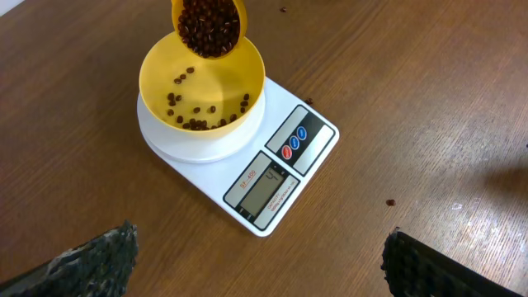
sideways + vertical offset from gripper axis to the scoop seen at (209, 24)
Answer in a sentence.
Answer:
Shift it 4.3 centimetres left and 6.8 centimetres up.
How far is the scoop seen at (209, 24) in front of your fingers, counting only the direction they point? Tell me briefly.
Answer:
Around 16.5 centimetres to go.
Tool tip moves 35 centimetres along its heading. Still short of the scale seen at (276, 178) afterwards? Yes or no?
Answer:
No.
how much left or right till im lined up with the scale seen at (276, 178)
Answer in a sentence.
Answer:
That's 1.4 centimetres right.
